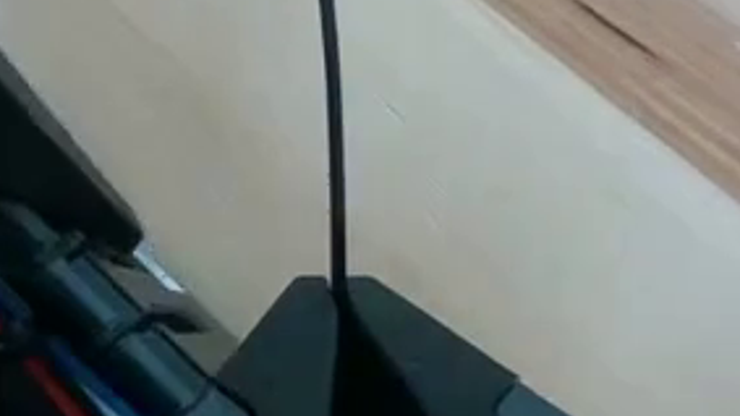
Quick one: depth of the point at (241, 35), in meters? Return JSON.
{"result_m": 0.154}

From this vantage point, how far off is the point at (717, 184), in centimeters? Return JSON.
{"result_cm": 14.2}

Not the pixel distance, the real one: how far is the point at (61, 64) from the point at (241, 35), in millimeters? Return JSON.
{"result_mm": 36}

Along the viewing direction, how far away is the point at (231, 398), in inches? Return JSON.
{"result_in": 2.8}

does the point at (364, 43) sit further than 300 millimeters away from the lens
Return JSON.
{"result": false}

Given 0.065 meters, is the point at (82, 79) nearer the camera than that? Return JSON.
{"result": false}

